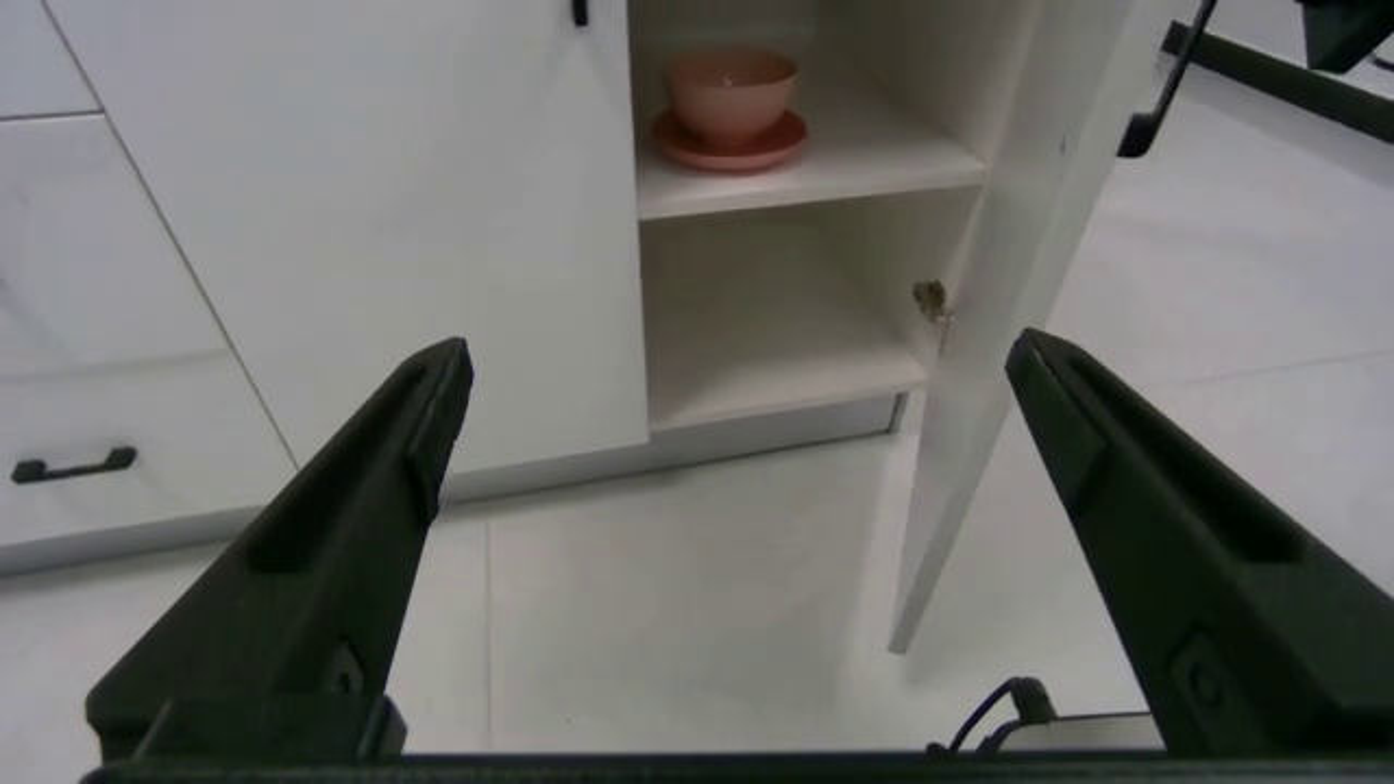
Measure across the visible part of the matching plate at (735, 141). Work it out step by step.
Physical size ≈ 14.9 cm
Edge pixels: (656, 143), (804, 140)
Size in the image = √((804 - 656)² + (143 - 140)²) = 148 px
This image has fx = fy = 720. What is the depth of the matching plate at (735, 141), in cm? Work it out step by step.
Distance from the camera = focal length × physical size / size in the image = 720 × 14.9 / 148 = 72.5 cm
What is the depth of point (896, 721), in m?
0.709
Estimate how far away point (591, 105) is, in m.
0.574
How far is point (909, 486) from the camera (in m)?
0.914
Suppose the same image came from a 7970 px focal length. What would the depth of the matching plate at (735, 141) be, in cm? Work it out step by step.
Distance from the camera = focal length × physical size / size in the image = 7970 × 14.9 / 148 = 802.4 cm
